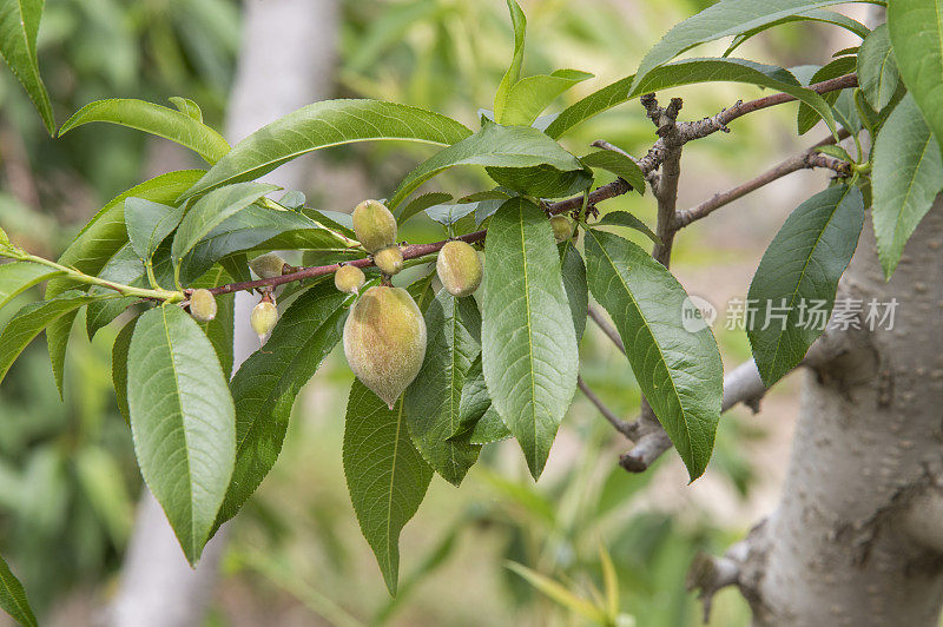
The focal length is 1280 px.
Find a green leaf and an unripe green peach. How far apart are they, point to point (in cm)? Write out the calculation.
Green leaf: at (325, 136), depth: about 42.7 cm
Unripe green peach: at (386, 341), depth: about 42.9 cm
Gap in the image plane: about 7.1 cm
Depth gap = 42.9 - 42.7 = 0.2 cm
Distance = sqrt(gap in the image plane^2 + depth gap^2) = sqrt(7.1^2 + 0.2^2) = 7.1 cm
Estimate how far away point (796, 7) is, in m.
0.413
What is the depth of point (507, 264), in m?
0.419
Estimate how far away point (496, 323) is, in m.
0.410
